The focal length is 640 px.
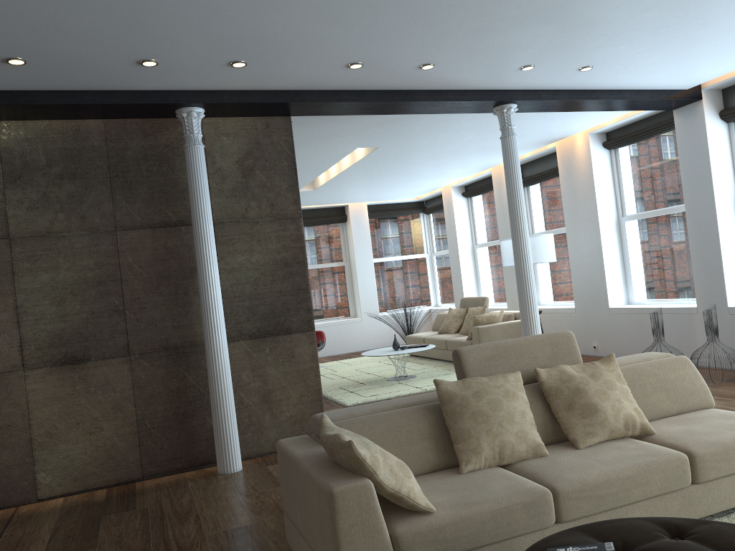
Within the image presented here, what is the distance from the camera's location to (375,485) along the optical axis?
8.40 ft

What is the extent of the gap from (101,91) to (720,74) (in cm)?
568

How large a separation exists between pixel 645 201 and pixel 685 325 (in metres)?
1.74

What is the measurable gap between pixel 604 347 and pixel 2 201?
23.6 feet

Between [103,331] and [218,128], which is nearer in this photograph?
[103,331]

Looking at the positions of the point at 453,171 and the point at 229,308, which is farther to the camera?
the point at 453,171

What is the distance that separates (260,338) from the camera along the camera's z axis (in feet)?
17.8

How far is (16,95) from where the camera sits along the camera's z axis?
4497 mm

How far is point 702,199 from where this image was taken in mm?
6882

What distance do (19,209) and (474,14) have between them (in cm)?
362

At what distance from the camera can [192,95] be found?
4.92 m

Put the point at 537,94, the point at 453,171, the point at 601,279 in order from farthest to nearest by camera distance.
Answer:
1. the point at 453,171
2. the point at 601,279
3. the point at 537,94

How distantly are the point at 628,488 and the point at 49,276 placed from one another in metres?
4.26

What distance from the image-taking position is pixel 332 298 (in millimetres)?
13097

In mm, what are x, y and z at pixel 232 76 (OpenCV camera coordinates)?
(-1003, -1477, 4721)

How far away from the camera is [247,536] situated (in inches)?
143

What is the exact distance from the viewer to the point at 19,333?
15.8 feet

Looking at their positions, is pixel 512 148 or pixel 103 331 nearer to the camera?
pixel 103 331

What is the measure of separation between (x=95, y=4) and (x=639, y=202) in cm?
694

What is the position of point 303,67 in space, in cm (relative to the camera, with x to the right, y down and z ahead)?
(-47, -154, 470)

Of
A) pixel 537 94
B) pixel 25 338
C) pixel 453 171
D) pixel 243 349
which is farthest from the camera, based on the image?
pixel 453 171

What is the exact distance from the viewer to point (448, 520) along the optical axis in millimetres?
2599

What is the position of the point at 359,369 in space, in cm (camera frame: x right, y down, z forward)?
(-13, 149, 1003)
